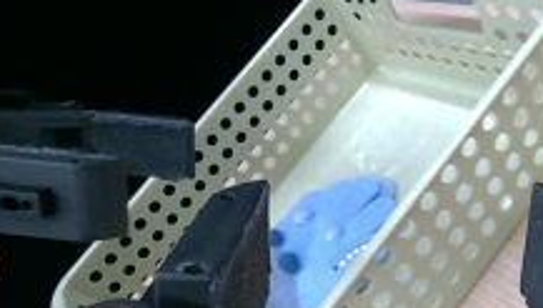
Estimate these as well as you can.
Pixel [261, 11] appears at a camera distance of nine hundred fifty-seven millimetres.
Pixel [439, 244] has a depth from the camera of two hundred thirty-six millimetres.
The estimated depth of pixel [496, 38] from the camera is two hundred eighty-eight millimetres.
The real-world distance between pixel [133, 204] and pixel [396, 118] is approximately one hundred eighty-eight millimetres.
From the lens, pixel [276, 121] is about four hundred nine millimetres away.
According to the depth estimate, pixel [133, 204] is three hundred seventy-five millimetres from the camera.
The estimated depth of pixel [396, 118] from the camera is three hundred eighty-one millimetres.
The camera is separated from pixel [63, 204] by one hundred sixty-three millimetres.
